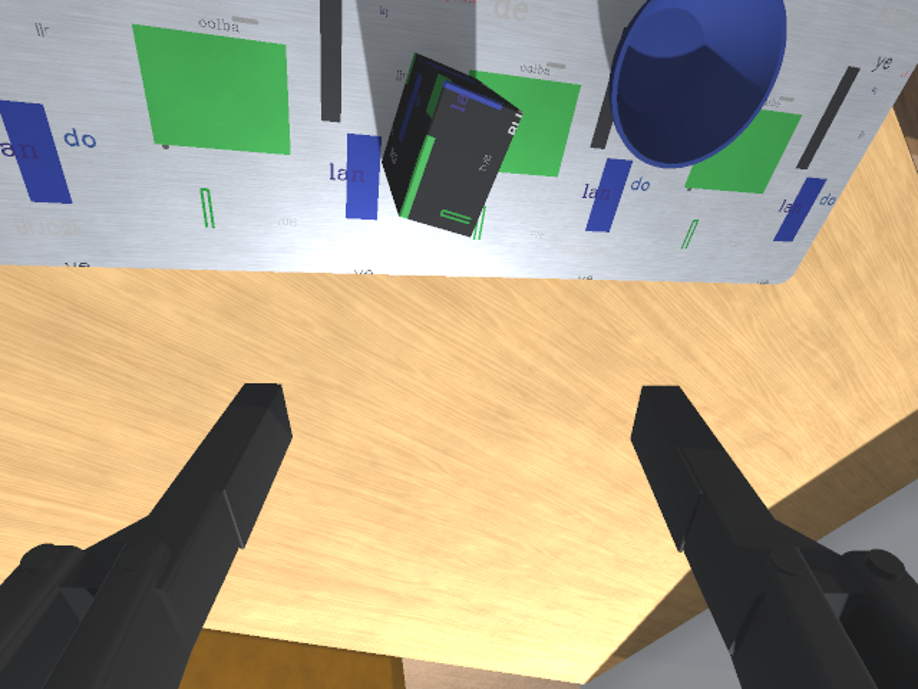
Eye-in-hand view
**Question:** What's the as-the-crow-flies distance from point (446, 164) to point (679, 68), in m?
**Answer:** 0.177 metres.

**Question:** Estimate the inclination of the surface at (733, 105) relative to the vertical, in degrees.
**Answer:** 24 degrees.

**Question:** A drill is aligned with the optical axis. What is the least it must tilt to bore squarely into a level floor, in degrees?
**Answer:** 39 degrees.

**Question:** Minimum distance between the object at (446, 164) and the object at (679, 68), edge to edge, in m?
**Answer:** 0.062 metres.

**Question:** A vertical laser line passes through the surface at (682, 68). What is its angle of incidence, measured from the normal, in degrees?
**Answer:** 0 degrees.

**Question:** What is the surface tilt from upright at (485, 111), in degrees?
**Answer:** 90 degrees.

